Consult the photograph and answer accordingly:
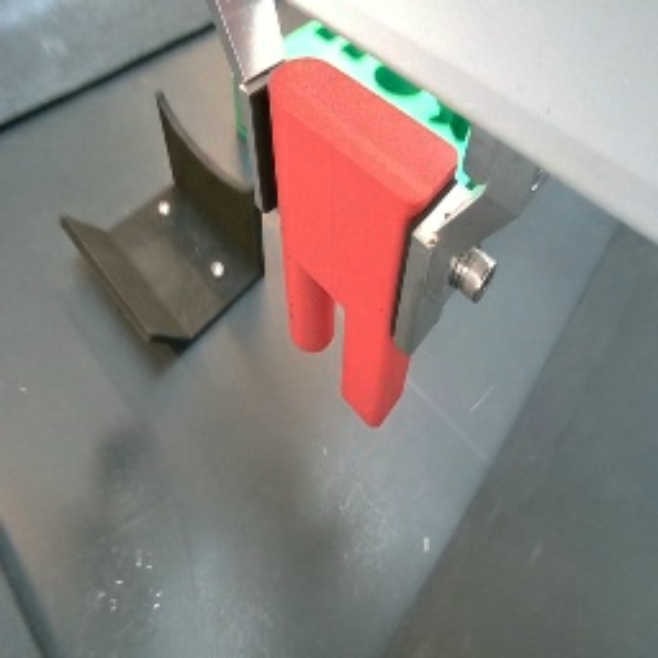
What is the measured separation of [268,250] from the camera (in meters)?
0.36

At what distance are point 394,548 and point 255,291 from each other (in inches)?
7.23

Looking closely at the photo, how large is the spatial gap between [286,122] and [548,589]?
0.666 ft

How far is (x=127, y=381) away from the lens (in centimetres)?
29.3

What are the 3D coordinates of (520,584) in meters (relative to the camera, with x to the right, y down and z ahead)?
(0.103, 0.099, 0.205)

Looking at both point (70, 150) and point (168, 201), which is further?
point (70, 150)

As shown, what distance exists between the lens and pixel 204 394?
0.29 metres

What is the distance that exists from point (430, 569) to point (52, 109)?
1.621 ft

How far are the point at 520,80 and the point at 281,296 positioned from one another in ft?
0.91

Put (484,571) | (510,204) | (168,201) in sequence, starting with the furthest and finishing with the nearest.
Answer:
(168,201) → (484,571) → (510,204)

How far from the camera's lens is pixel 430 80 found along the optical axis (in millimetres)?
79

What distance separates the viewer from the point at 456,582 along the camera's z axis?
0.745ft

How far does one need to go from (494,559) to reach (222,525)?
16.3cm

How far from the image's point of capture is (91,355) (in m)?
0.30

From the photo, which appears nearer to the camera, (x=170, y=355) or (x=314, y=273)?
(x=314, y=273)

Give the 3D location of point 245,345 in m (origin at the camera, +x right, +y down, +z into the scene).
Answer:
(-0.059, 0.010, 0.313)

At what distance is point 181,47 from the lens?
19.61 inches

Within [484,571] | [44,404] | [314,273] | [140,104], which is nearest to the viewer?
[314,273]

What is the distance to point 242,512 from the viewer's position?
0.846ft

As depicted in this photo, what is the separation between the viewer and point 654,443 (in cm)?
21.8

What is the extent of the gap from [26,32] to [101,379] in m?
0.32

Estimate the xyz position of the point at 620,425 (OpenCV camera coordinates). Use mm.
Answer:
(179, 43, 238)

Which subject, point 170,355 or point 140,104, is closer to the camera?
point 170,355
